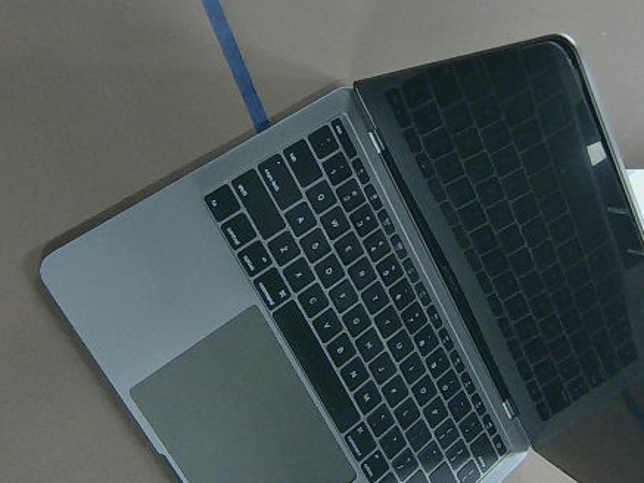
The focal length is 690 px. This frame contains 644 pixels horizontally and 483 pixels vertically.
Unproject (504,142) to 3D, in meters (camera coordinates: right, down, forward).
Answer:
(0.086, -0.047, 0.318)

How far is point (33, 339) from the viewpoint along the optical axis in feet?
1.203

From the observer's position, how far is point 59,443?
375mm

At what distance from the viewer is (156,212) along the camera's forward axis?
15.22 inches

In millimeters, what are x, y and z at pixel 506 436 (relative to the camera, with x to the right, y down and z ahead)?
(136, 144, 504)

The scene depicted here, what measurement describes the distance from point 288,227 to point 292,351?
76 millimetres

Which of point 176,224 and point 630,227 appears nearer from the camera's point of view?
point 630,227

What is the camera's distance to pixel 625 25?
54.5 cm

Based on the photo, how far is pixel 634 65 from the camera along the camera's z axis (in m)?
0.552

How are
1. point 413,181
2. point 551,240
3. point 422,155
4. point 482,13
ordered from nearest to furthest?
point 551,240 → point 422,155 → point 413,181 → point 482,13

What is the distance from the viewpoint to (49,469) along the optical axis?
1.227 ft

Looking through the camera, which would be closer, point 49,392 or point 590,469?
point 49,392

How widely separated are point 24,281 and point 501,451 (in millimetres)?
344

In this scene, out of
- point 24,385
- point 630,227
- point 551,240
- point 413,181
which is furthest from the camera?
point 413,181

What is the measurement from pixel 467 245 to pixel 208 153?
164 millimetres

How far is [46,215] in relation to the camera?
1.199ft

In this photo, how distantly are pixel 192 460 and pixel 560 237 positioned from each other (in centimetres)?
24.1

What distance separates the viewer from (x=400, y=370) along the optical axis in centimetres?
46.2

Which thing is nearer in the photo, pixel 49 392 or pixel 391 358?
pixel 49 392

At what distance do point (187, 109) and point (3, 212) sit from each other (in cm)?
11.1

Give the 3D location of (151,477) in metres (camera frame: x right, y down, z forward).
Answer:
(-0.096, 0.133, 0.398)

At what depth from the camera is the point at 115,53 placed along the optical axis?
37.5 cm

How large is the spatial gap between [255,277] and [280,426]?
93mm
